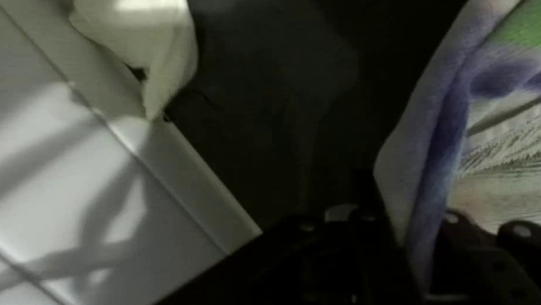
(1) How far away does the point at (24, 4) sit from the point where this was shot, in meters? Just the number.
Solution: 0.191
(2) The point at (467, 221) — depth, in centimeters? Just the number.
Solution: 12.2
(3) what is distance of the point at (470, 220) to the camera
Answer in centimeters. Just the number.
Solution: 12.4
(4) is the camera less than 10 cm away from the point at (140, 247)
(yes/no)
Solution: no
